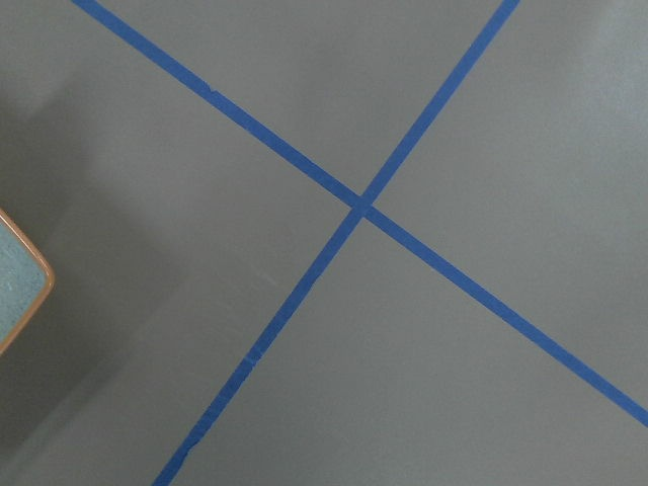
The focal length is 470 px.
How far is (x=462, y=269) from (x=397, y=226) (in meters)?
0.059

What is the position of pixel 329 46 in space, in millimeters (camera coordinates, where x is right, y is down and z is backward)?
(4, -140, -332)

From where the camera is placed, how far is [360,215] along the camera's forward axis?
34.0 cm

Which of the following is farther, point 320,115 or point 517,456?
point 517,456

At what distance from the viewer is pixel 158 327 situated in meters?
0.335

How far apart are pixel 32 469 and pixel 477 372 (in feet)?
1.085

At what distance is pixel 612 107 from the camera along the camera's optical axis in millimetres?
348

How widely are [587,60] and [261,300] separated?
11.68 inches

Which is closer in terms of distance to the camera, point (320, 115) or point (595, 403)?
point (320, 115)

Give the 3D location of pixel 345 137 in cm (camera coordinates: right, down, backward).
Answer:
(1.6, -7.7, -33.6)

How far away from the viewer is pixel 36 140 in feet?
1.060

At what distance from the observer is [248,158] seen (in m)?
0.333

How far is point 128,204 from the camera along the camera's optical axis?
329 millimetres

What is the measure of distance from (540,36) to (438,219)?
0.497ft

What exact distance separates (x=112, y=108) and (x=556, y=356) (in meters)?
0.370

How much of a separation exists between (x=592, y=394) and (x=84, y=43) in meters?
0.451

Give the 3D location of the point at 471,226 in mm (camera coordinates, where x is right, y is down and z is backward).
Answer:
(109, -14, -346)

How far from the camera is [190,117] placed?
1.079ft

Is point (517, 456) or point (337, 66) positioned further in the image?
point (517, 456)

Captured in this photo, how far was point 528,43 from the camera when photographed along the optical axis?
13.42 inches

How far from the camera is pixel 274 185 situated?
0.335 meters
